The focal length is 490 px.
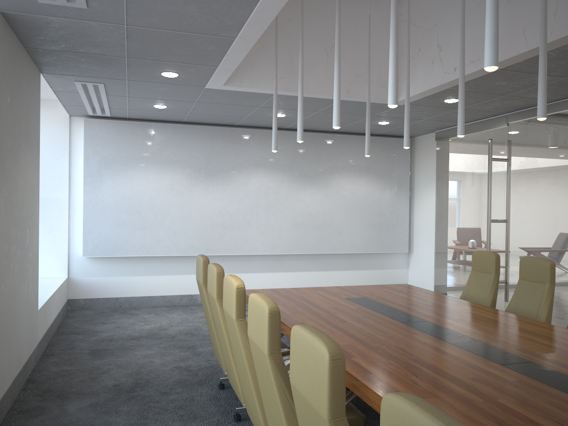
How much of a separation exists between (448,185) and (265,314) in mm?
7849

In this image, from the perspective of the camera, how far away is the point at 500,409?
2488mm

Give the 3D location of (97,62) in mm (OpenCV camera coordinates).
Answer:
(-2102, -1689, 5538)

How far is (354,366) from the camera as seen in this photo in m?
3.13

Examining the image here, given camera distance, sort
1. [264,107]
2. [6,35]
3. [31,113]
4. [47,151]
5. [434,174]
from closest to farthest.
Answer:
[6,35]
[31,113]
[264,107]
[47,151]
[434,174]

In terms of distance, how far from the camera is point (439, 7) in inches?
247

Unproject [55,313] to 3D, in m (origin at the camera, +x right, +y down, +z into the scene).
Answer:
(-3.46, 1.52, 7.45)

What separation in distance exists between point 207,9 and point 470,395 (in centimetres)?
337

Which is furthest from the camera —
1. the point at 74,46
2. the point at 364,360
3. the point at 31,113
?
the point at 31,113

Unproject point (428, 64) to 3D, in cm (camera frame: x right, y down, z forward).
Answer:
(191, -197, 650)

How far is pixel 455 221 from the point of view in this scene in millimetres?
9352

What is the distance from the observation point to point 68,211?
885cm

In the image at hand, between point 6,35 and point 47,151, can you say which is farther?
point 47,151

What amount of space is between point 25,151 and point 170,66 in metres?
1.81

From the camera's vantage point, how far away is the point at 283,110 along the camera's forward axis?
8.09 metres

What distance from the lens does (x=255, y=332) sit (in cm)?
272

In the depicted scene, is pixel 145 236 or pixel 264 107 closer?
pixel 264 107

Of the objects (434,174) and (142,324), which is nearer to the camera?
(142,324)

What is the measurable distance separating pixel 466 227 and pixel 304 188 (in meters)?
3.17

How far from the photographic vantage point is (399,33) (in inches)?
284

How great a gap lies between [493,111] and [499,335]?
5.00 metres

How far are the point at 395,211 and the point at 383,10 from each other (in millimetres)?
4628

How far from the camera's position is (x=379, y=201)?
10497 millimetres
